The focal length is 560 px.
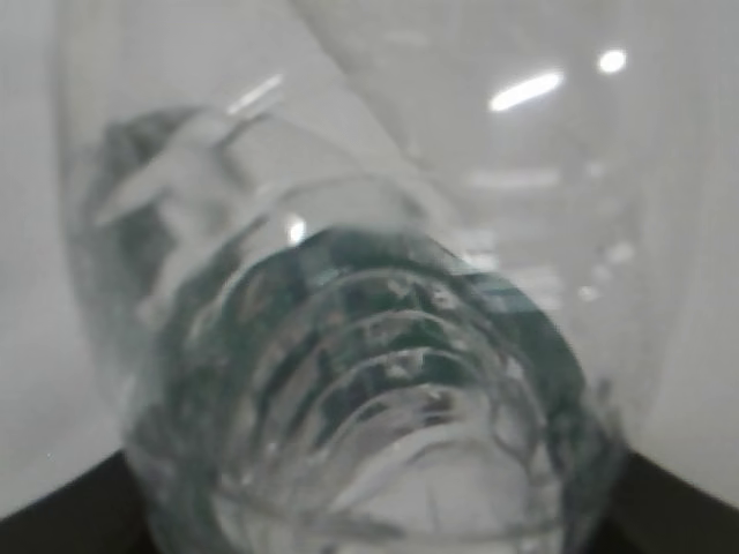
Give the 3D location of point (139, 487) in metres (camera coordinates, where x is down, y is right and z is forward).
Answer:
(0.029, -0.029, 0.072)

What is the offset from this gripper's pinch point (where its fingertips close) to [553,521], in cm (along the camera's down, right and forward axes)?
(1.4, 2.8, -3.7)

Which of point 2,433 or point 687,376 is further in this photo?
point 687,376

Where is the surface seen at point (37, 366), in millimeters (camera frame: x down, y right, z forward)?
(46, -140, 239)

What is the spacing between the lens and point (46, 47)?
0.328 metres

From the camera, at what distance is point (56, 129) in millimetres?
305

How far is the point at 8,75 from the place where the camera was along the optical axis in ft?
0.989

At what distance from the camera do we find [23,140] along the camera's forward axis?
289mm

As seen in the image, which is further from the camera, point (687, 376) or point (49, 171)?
point (687, 376)

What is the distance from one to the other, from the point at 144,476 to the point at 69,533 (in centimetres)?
1.3

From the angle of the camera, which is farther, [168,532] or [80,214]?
[80,214]

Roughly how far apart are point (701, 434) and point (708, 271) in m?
0.132

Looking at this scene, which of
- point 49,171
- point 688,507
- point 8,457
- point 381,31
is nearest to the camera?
point 688,507

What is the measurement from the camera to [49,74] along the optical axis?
0.320 metres

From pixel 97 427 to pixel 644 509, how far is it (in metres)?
0.236

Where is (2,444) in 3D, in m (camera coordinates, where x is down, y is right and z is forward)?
(0.072, -0.140, 0.217)

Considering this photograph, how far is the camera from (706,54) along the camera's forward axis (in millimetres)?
388

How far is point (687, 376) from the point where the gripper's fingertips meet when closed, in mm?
426

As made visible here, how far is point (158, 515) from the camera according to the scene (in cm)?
6.8

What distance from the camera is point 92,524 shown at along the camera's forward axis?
6.4 centimetres

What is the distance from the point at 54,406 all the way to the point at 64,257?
0.240ft

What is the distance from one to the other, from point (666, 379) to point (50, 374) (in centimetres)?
43.1

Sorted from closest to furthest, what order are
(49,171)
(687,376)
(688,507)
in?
(688,507) < (49,171) < (687,376)

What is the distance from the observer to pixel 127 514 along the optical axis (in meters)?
0.066

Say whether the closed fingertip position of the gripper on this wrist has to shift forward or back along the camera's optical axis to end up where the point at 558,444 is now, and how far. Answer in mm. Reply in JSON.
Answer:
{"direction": "back", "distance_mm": 39}

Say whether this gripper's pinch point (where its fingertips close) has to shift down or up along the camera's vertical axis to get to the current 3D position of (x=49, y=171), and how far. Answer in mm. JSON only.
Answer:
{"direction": "up", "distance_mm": 68}

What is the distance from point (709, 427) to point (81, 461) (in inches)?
17.87
